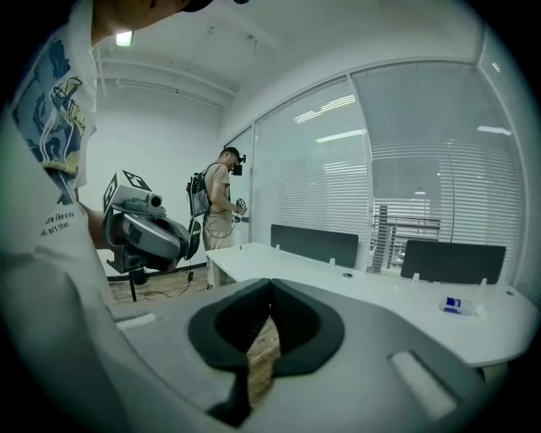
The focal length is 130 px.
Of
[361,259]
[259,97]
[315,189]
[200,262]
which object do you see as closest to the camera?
[361,259]

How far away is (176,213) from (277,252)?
6.122 feet

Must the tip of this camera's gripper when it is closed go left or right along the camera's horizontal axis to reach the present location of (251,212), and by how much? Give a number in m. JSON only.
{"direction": "left", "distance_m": 0.245}

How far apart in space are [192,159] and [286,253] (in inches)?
90.50

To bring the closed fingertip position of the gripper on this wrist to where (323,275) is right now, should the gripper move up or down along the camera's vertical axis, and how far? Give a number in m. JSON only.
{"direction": "down", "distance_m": 0.314}

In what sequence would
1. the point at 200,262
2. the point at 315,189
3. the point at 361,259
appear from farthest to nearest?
the point at 200,262 > the point at 315,189 > the point at 361,259

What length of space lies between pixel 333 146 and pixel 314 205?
48.5 cm

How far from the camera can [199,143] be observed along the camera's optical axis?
6.758 feet

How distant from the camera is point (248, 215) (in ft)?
5.124

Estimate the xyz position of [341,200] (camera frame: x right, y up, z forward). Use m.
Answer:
(0.486, 0.111, 0.829)

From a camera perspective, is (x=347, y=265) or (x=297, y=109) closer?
(x=347, y=265)

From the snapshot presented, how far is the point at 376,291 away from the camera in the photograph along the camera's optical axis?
48.0 cm

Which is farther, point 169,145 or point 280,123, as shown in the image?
point 169,145

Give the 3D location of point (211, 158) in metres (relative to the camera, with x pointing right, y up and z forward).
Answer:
(-1.186, 1.124, 2.241)

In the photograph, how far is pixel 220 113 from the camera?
2.277m

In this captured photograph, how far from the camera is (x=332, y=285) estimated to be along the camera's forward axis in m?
0.600

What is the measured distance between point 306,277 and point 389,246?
1.804 feet

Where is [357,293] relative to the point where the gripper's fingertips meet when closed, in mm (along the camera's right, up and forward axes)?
(424, -331, 391)

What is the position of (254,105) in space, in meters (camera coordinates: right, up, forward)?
(-0.262, 1.675, 1.563)

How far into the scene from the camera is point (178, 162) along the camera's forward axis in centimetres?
185.8

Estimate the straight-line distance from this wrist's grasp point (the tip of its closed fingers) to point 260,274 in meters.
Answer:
0.707

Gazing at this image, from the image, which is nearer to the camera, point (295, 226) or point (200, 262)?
point (295, 226)

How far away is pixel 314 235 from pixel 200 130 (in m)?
2.773

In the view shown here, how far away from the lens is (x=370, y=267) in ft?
2.219

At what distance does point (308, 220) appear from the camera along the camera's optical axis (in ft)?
3.318

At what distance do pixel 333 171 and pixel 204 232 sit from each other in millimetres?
1281

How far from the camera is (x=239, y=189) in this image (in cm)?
178.3
